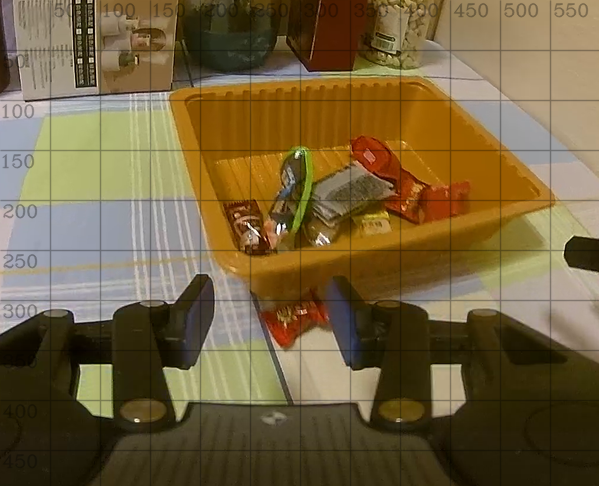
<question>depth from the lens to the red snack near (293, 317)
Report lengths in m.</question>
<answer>It's roughly 0.272 m from the lens.</answer>
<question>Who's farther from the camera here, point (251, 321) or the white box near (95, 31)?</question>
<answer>The white box near (95, 31) is further.</answer>
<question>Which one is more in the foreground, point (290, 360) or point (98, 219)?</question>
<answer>Point (290, 360) is nearer.</answer>
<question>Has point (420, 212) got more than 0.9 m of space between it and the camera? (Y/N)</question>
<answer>N</answer>
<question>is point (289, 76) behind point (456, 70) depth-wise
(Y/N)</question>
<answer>N</answer>
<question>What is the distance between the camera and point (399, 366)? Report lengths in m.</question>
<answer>0.079 m.</answer>
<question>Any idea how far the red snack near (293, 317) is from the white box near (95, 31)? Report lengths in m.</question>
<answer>~0.361 m</answer>
